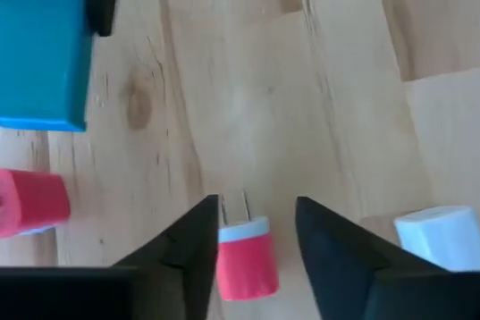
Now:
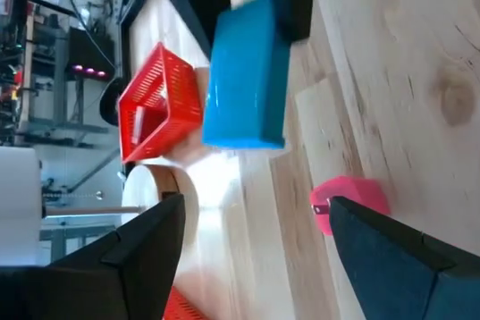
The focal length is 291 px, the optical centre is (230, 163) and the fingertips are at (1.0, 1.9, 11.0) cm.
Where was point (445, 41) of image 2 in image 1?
[138, 48]
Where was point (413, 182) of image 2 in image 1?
[94, 180]
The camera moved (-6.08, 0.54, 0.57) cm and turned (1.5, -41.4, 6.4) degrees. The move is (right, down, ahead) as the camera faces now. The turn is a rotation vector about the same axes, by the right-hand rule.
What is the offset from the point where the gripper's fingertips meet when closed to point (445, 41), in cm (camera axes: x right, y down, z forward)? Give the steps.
Match in image 1: (138, 48)
Lens distortion: small
Corrected for the turn = (138, 48) rotated by (-1.5, 41.4, -6.4) degrees = (345, 53)
Shift in x = 345 - 445 = -100 px
Pixels from centre = 345 - 230 = 115 px
Depth = (focal length × move right - pixels from centre × move ahead) / shift = (291 × (-6.08) - 115 × 0.57) / (-100) = (-1769.28 - 65.55) / (-100) = -1834.83 / (-100) = 18.3 cm
Right of the camera ≈ 13.7 cm
Down from the camera ≈ -7.8 cm
From the fingertips = (right, down, depth) - fingertips = (13.7, -7.8, 18.3) - (1.0, 1.9, 11.0) = (12.7, -9.7, 7.3) cm
Would the fingertips close on that exact spot? no
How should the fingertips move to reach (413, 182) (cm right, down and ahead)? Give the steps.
Match in image 1: (94, 180)
Lens distortion: small
Corrected for the turn = (94, 180) rotated by (-1.5, 41.4, -6.4) degrees = (318, 189)
Shift in x = 318 - 413 = -95 px
Pixels from centre = 318 - 230 = 88 px
Depth = (focal length × move right - pixels from centre × move ahead) / shift = (291 × (-6.08) - 88 × 0.57) / (-95) = (-1769.28 - 50.16) / (-95) = -1819.44 / (-95) = 19.2 cm
Right of the camera = (x - centre x) × depth / focal length = (413 - 230) × 19.2 / 291 = 12.1 cm
Down from the camera = (y - centre y) × depth / focal length = (182 - 163) × 19.2 / 291 = 1.3 cm
From the fingertips = (right, down, depth) - fingertips = (12.1, 1.3, 19.2) - (1.0, 1.9, 11.0) = (11.1, -0.6, 8.2) cm
Would the fingertips close on that exact spot? no
